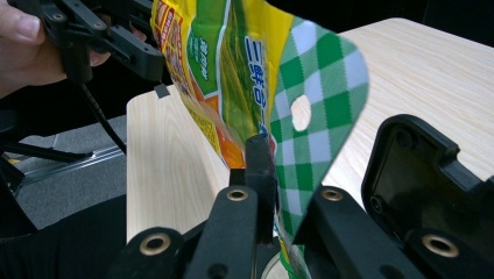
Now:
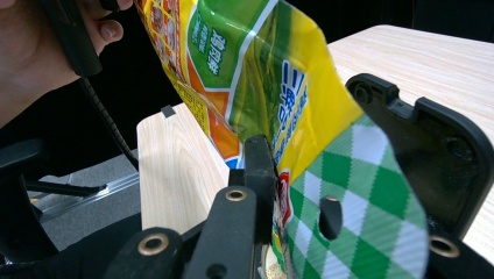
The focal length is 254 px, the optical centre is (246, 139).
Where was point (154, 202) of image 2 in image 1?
[141, 196]
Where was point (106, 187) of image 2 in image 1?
[92, 155]
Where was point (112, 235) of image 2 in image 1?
[95, 220]
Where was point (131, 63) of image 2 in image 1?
hidden
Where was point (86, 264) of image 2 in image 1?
[66, 251]
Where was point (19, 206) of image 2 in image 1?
out of view
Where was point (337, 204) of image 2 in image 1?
on the gripper
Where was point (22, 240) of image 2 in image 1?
out of view
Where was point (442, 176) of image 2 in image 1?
on the gripper
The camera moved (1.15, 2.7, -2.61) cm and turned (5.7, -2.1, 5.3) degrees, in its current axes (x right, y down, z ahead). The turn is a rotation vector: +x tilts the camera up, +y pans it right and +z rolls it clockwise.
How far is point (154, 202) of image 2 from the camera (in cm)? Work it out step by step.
Match in image 1: (141, 196)
Lens distortion: small
Corrected for the turn = (141, 196) rotated by (-5.7, 2.1, -5.3) degrees = (156, 231)
Shift in y = 231 − 202 = 29 px
Pixels from centre = 231 − 139 = 92 px
Depth = (focal length × move down − pixels from centre × move ahead) / shift = (254 × 2.7 − 92 × (-2.61)) / 29 = (685.8 − (-240.12)) / 29 = 925.92 / 29 = 31.9 cm
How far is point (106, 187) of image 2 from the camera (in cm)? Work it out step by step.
Match in image 1: (92, 155)
Lens distortion: small
Corrected for the turn = (92, 155) rotated by (-5.7, 2.1, -5.3) degrees = (106, 194)
Shift in y = 194 − 187 = 7 px, too small to triangulate
Depth ≈ 132.9 cm
